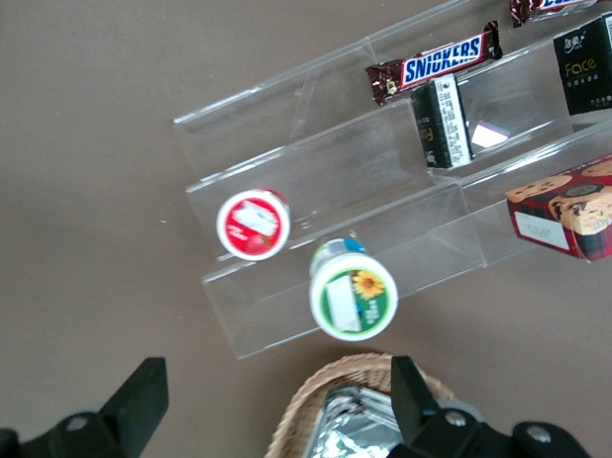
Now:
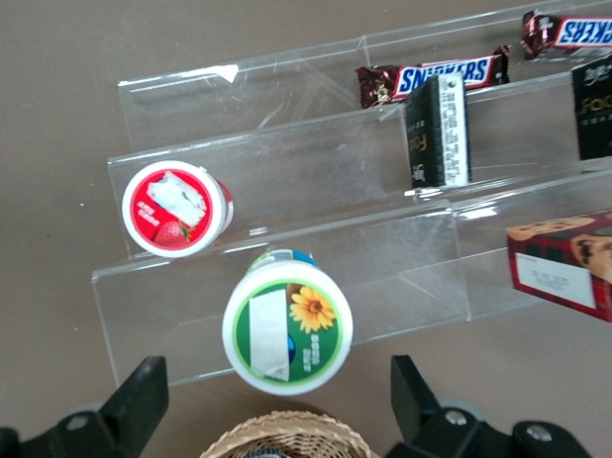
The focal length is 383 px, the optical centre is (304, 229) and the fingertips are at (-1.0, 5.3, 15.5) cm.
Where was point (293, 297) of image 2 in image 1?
[353, 279]
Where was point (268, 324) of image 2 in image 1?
[341, 299]
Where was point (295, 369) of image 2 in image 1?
[363, 323]
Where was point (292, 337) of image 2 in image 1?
[358, 304]
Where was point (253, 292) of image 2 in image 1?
[327, 280]
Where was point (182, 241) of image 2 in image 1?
[264, 247]
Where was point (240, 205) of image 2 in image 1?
[293, 205]
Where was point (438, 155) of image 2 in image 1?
[443, 144]
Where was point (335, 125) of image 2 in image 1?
[356, 127]
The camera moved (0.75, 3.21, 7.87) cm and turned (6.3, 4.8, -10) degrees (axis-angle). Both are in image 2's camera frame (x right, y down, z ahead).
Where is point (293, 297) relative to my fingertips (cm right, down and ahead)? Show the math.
Same point in image 1: (353, 279)
Lens distortion: small
Corrected for the turn = (353, 279) rotated by (-6.3, -4.8, 10) degrees = (308, 327)
Parallax in y = 327 − 297 = 30 px
Pixels from centre = 327 − 229 = 98 px
Depth = (focal length × move down − pixels from centre × move ahead) / parallax = (383 × 3.21 − 98 × 7.87) / 30 = (1229.43 − 771.26) / 30 = 458.17 / 30 = 15.3 cm
Right of the camera = (x − centre x) × depth / focal length = (293 − 304) × 15.3 / 383 = -0.4 cm
Down from the camera = (y − centre y) × depth / focal length = (297 − 229) × 15.3 / 383 = 2.7 cm
Offset = (right, down, depth) − fingertips = (-0.4, 2.7, 15.3) − (-1.0, 5.3, 15.5) = (0.6, -2.6, -0.2) cm
Is that point where the fingertips would close? no
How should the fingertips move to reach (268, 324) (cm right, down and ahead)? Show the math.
Same point in image 1: (341, 299)
Lens distortion: small
Corrected for the turn = (341, 299) rotated by (-6.3, -4.8, 10) degrees = (293, 346)
Parallax in x = 293 − 268 = 25 px
Pixels from centre = 293 − 304 = -11 px
Depth = (focal length × move right − pixels from centre × move ahead) / parallax = (383 × 0.75 − (-11) × 7.87) / 25 = (287.25 − (-86.57)) / 25 = 373.82 / 25 = 15.0 cm
Right of the camera = (x − centre x) × depth / focal length = (268 − 304) × 15.0 / 383 = -1.4 cm
Down from the camera = (y − centre y) × depth / focal length = (324 − 229) × 15.0 / 383 = 3.7 cm
Offset = (right, down, depth) − fingertips = (-1.4, 3.7, 15.0) − (-1.0, 5.3, 15.5) = (-0.4, -1.6, -0.5) cm
Is that point where the fingertips would close? maybe
